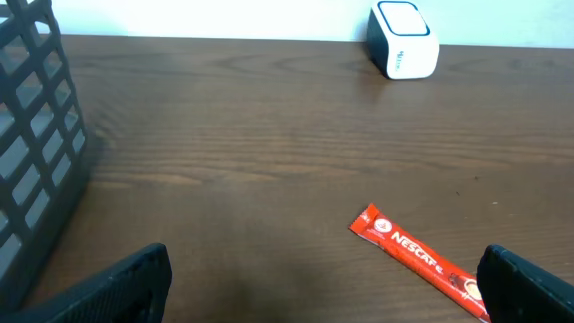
i wonder if the white barcode scanner is wider than 22 centimetres
Options: Yes | No
No
In terms of distance to the camera, which is greater: the white barcode scanner or the long red snack wrapper?
Options: the long red snack wrapper | the white barcode scanner
the white barcode scanner
